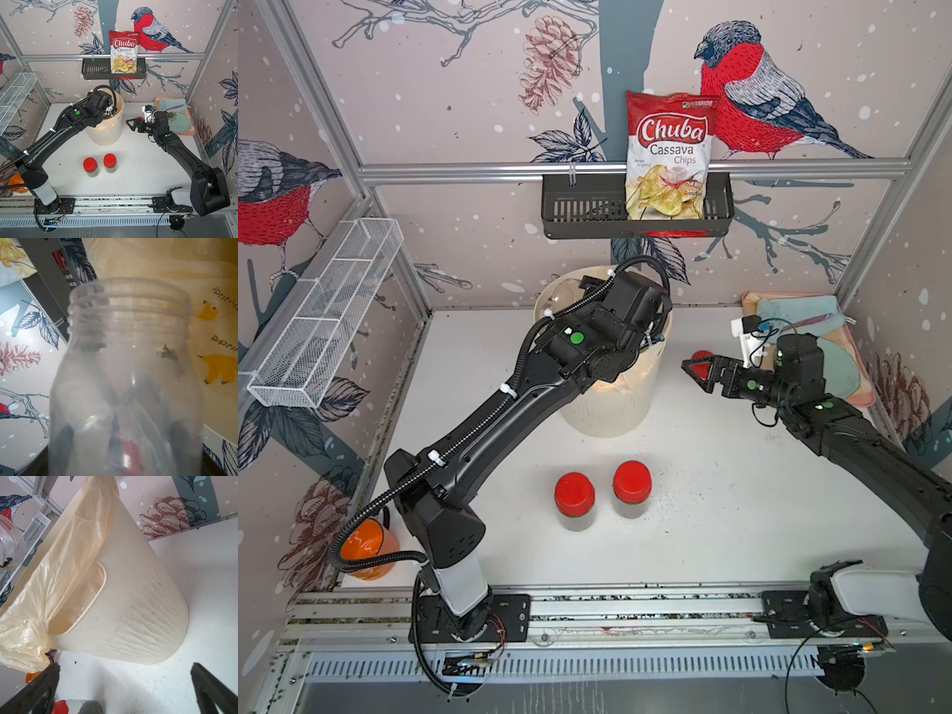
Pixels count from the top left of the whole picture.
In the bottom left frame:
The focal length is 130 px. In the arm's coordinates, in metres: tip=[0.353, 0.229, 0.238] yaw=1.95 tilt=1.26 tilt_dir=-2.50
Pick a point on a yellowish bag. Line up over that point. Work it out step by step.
Yellowish bag: pixel (56, 579)
Going straight down, the gripper lands at: (208, 697)
Gap right in the picture ≈ -0.026 m
Gap up in the picture ≈ 0.057 m
Picture right, in the arm's axes = (cos(yaw), sin(yaw)) = (cos(1.95), sin(1.95)) = (-0.370, 0.929)
Picture up, in the arm's axes = (-sin(yaw), cos(yaw)) = (-0.929, -0.370)
Move = gap right × picture right + gap up × picture up = -0.026 × (-0.370, 0.929) + 0.057 × (-0.929, -0.370) = (-0.043, -0.045) m
New position = tip + move = (0.353, 0.229) + (-0.043, -0.045) = (0.310, 0.184) m
Length of the move = √((-0.043)² + (-0.045)²) = 0.062 m
Lined up already (within 0.02 m)? 0.062 ≥ 0.02, so no
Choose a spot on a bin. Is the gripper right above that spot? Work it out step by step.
Bin: pixel (128, 600)
Going straight down, the gripper lands at: (208, 697)
Gap right in the picture ≈ -0.013 m
Gap up in the picture ≈ 0.080 m
Picture right, in the arm's axes = (cos(yaw), sin(yaw)) = (cos(1.95), sin(1.95)) = (-0.370, 0.929)
Picture up, in the arm's axes = (-sin(yaw), cos(yaw)) = (-0.929, -0.370)
Move = gap right × picture right + gap up × picture up = -0.013 × (-0.370, 0.929) + 0.080 × (-0.929, -0.370) = (-0.070, -0.042) m
New position = tip + move = (0.353, 0.229) + (-0.070, -0.042) = (0.283, 0.187) m
Length of the move = √((-0.070)² + (-0.042)²) = 0.082 m
Lined up (within 0.02 m)? 0.082 ≥ 0.02, so no
